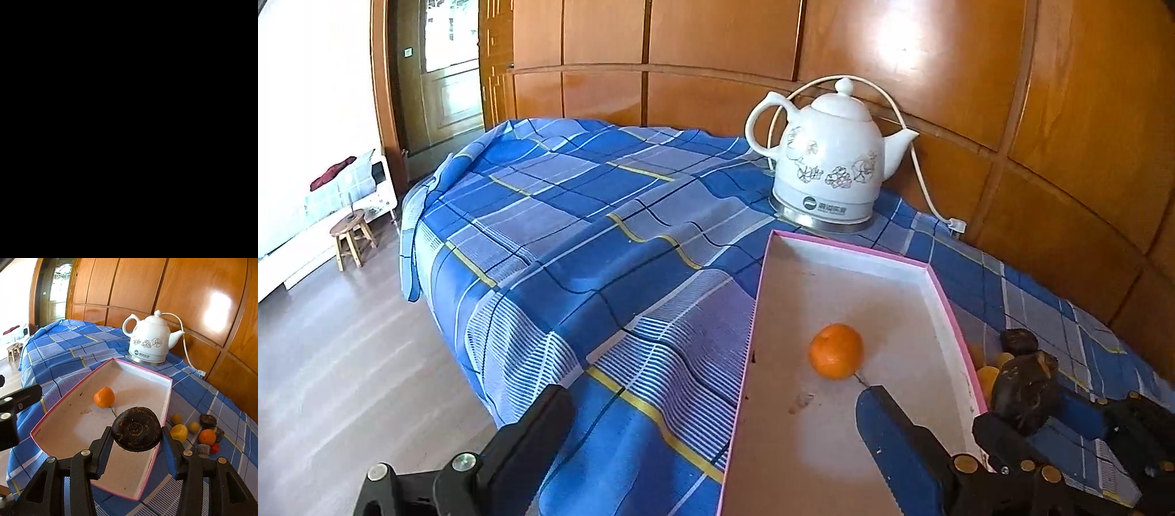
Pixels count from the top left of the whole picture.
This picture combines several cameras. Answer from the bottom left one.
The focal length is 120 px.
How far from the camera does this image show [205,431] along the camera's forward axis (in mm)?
213

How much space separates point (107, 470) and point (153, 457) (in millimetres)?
74

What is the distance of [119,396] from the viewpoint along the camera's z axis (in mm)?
282

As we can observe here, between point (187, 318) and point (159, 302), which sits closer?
point (187, 318)

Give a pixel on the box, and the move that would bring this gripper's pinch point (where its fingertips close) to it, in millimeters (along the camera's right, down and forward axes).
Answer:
(168, 395), offset (83, -28, 153)

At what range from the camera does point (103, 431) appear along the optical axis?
20.6cm

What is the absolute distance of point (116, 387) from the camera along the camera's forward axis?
304 mm

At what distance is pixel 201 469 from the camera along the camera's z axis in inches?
2.01

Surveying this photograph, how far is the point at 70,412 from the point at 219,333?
564 mm

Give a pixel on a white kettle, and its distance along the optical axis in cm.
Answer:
(151, 337), 37.8 cm

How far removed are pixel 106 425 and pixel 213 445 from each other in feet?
0.764

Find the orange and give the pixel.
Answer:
[104, 397]

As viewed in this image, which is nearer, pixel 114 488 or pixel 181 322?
pixel 114 488

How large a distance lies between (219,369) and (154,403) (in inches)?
14.38

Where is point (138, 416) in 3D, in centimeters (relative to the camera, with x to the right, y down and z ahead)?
(0.9, 2.7, 10.8)

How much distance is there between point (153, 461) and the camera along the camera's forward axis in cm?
14.7

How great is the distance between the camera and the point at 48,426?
0.582 feet

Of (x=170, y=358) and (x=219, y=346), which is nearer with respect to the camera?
(x=219, y=346)

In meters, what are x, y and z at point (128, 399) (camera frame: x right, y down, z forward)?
(-0.002, 0.028, 0.280)

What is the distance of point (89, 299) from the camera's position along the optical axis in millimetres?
860
